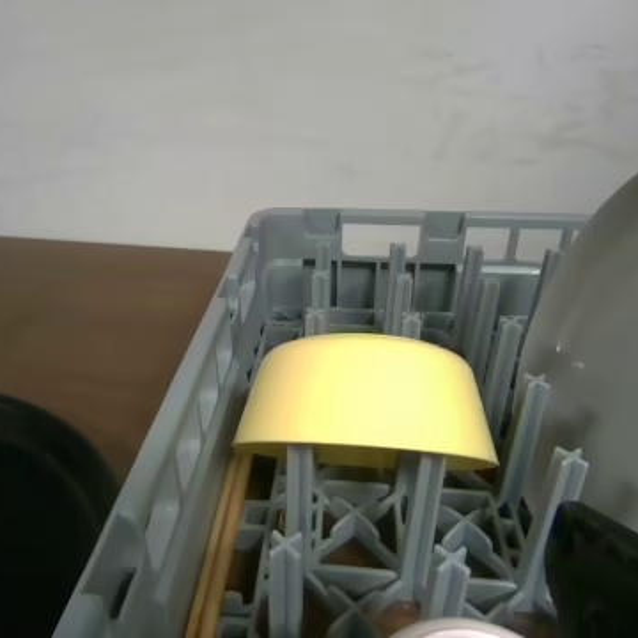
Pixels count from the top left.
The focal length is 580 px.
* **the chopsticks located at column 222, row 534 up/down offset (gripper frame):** 5.6 inches down
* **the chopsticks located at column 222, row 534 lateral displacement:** 0.9 inches to the left
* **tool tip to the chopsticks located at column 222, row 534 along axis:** 5.5 inches
